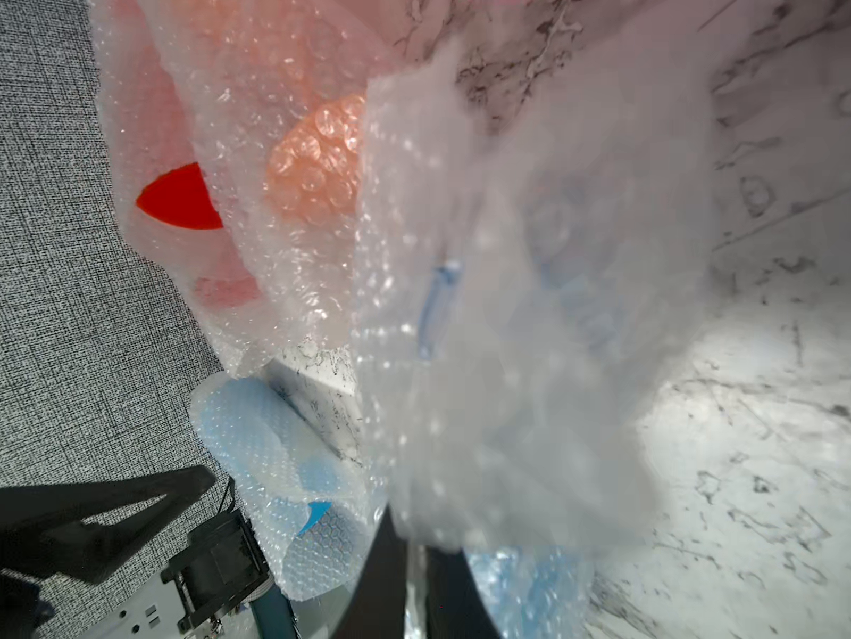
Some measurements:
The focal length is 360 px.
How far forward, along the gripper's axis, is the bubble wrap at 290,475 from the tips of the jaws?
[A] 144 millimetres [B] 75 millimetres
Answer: [A] 144 millimetres
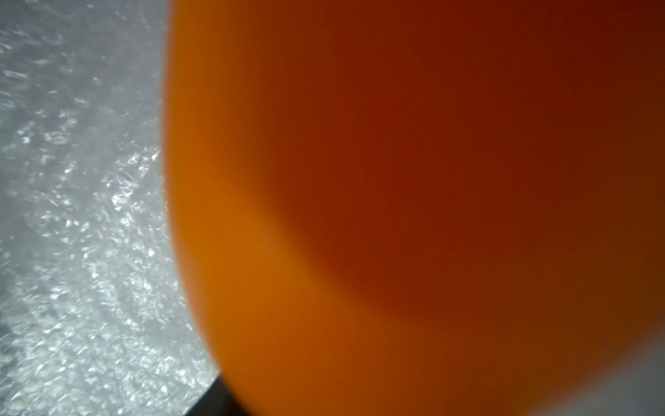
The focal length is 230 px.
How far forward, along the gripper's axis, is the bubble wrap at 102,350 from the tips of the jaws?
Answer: 16 millimetres
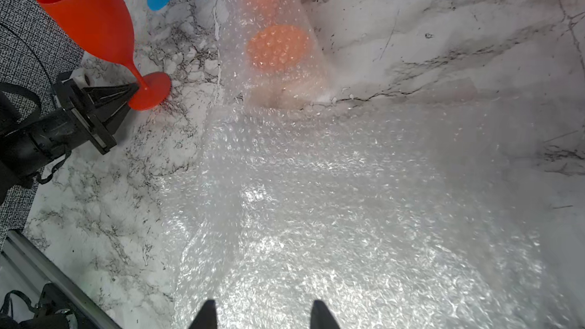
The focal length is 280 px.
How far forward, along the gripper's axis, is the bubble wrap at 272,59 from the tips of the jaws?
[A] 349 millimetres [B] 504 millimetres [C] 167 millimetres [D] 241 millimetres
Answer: [D] 241 millimetres
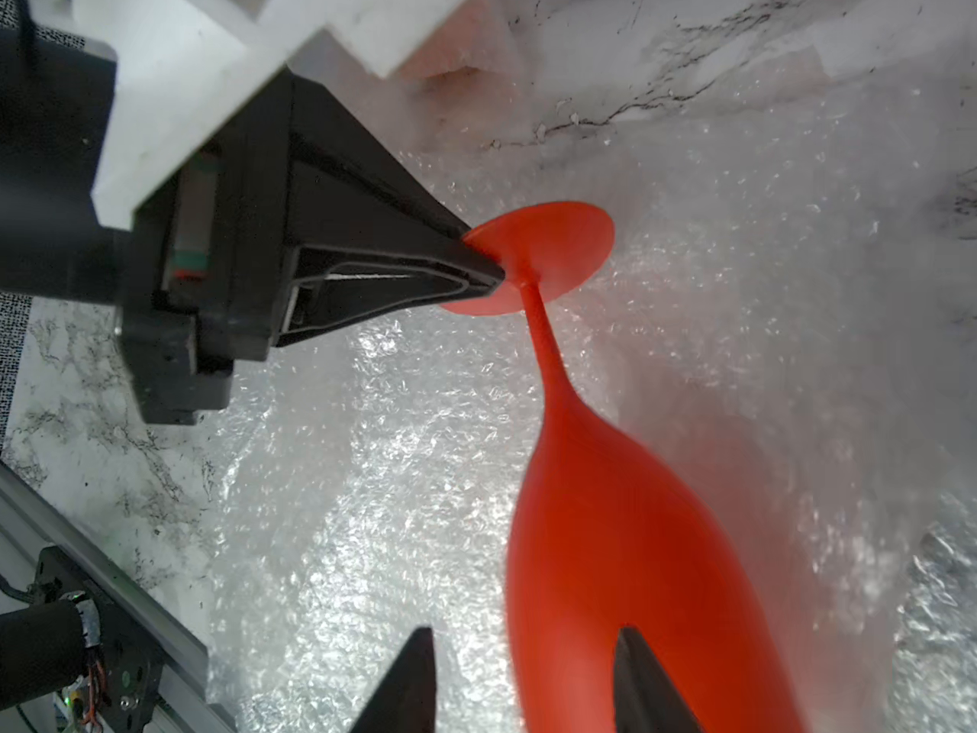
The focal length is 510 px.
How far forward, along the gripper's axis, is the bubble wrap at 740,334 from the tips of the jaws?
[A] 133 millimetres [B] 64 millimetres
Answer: [A] 133 millimetres
